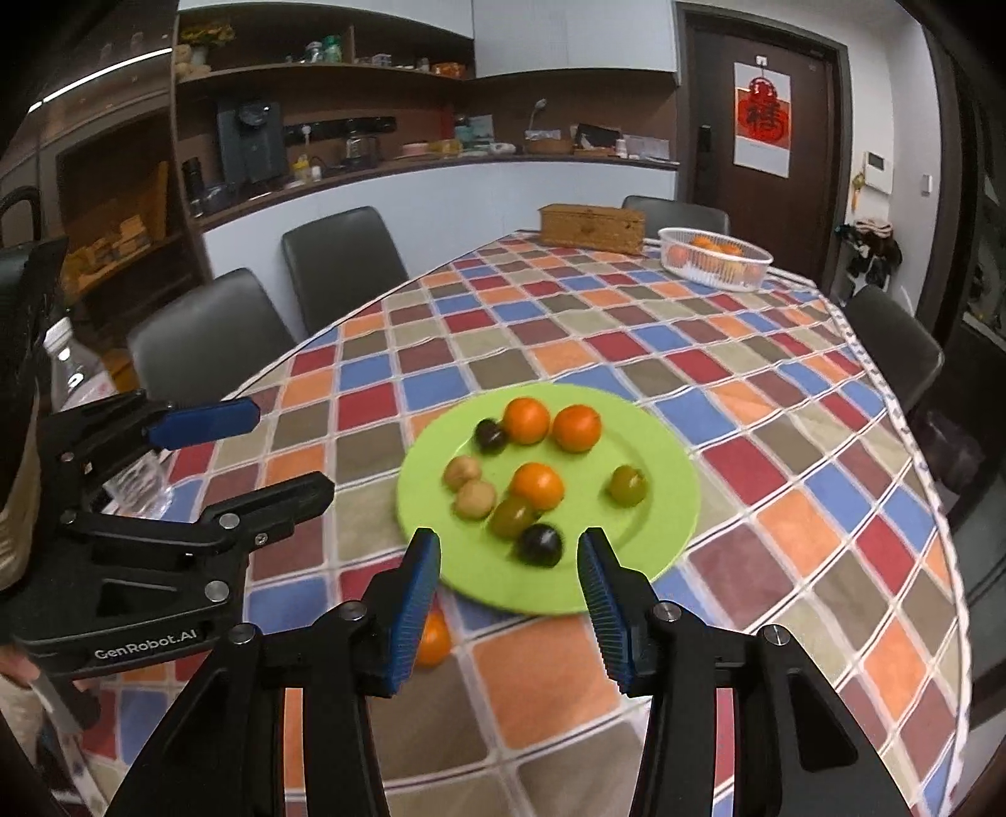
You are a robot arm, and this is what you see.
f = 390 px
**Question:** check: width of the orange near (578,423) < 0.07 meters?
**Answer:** Yes.

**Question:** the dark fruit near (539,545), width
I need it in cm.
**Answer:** Roughly 2.8 centimeters.

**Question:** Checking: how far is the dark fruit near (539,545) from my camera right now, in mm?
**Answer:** Roughly 223 millimeters.

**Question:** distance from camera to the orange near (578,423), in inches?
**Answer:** Roughly 11.7 inches.

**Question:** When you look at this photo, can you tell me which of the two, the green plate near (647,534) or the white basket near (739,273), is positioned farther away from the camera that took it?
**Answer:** The white basket.

